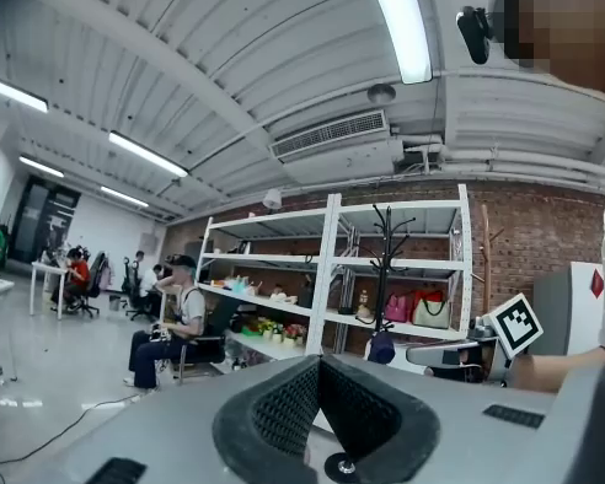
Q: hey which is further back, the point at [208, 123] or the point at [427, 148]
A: point at [208, 123]
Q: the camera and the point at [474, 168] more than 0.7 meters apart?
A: yes
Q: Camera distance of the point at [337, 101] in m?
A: 1.63
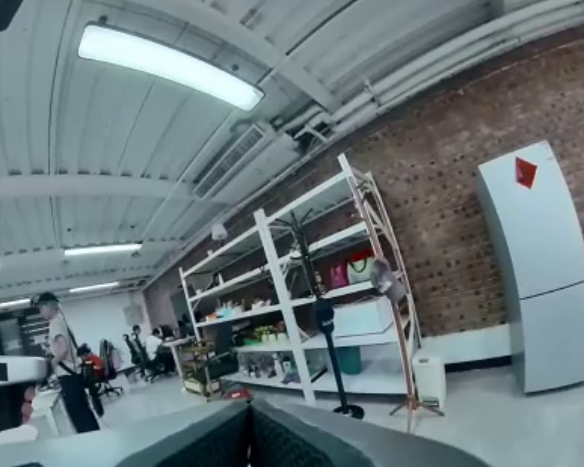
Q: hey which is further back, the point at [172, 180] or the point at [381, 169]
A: point at [172, 180]
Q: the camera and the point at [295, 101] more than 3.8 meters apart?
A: no
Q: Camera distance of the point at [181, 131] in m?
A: 2.16
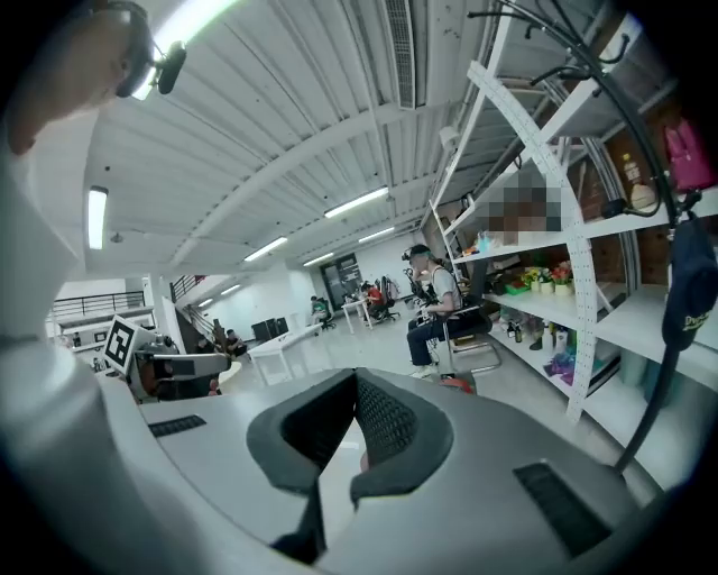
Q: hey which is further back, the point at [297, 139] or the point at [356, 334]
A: point at [356, 334]
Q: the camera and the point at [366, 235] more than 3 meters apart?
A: yes
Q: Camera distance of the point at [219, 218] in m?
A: 2.22
